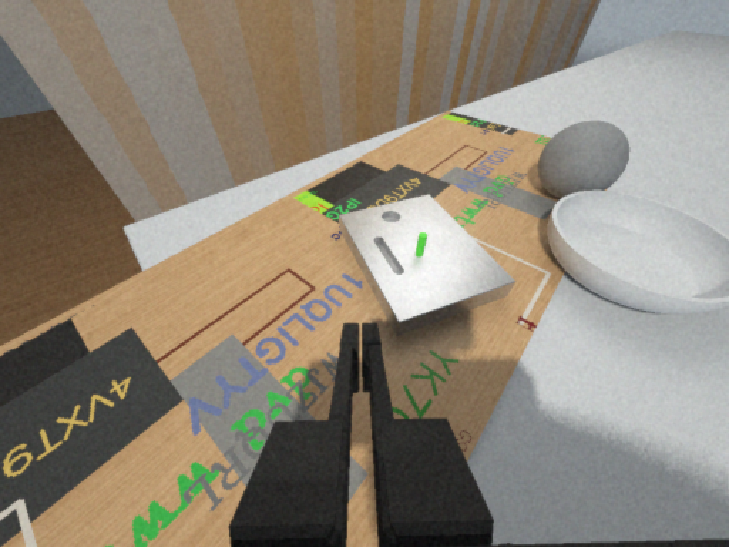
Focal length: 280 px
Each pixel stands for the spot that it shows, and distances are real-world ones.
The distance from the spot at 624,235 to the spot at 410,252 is 19.7 centimetres.
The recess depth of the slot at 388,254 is 0.8 centimetres.
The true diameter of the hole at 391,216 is 1.7 centimetres.
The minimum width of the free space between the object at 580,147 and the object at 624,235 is 0.5 centimetres.
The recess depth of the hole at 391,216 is 0.6 centimetres.
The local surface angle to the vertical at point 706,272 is 35 degrees.
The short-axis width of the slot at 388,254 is 0.8 centimetres.
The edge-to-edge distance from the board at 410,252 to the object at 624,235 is 4.8 centimetres.
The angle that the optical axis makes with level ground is 47 degrees.
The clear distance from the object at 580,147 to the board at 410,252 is 11.3 centimetres.
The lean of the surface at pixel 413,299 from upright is 90 degrees.
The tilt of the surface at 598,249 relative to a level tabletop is 0 degrees.
